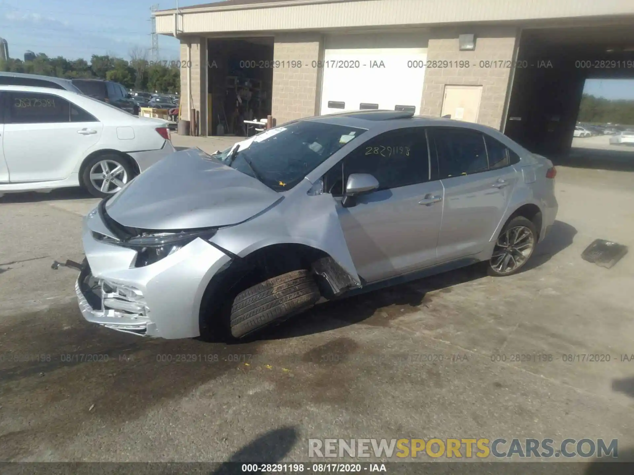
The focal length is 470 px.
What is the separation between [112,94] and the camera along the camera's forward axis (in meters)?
16.6

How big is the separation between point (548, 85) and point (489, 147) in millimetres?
18481

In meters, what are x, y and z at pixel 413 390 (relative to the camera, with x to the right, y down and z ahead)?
(0.62, 0.99, 3.01)

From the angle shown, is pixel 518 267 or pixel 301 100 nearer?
pixel 518 267

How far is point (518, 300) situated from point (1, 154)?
6.86m

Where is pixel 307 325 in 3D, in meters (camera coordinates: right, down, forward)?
(-0.08, 0.71, 3.77)

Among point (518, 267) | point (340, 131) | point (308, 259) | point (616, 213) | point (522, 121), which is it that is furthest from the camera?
point (522, 121)

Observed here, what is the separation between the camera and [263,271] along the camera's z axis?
314cm

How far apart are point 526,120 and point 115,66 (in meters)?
54.3

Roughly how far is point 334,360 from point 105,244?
173 centimetres

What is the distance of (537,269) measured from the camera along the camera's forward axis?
17.9 ft

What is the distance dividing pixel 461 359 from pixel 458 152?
1.93m

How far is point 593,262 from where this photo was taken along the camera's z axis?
5.75 metres

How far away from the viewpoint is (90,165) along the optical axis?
22.9 feet

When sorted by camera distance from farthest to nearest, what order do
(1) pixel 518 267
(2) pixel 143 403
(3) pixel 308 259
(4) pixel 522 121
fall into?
1. (4) pixel 522 121
2. (1) pixel 518 267
3. (3) pixel 308 259
4. (2) pixel 143 403

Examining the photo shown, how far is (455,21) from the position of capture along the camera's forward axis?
35.9 ft

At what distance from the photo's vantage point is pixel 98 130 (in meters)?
6.92

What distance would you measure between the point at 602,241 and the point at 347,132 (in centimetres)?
452

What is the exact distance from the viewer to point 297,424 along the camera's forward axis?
2.65m

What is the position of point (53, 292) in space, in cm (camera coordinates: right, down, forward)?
(-235, 49, 415)

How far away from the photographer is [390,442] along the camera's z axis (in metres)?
2.56

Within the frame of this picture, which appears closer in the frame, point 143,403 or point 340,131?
point 143,403

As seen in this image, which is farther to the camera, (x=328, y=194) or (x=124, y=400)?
(x=328, y=194)
